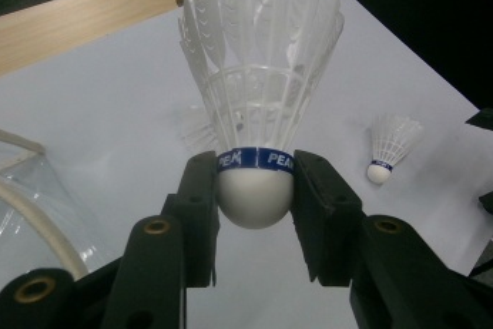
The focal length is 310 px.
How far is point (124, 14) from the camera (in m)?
0.43
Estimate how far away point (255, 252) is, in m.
0.32
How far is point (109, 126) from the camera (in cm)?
33.9
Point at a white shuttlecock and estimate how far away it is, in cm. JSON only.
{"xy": [398, 130], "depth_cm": 36.5}
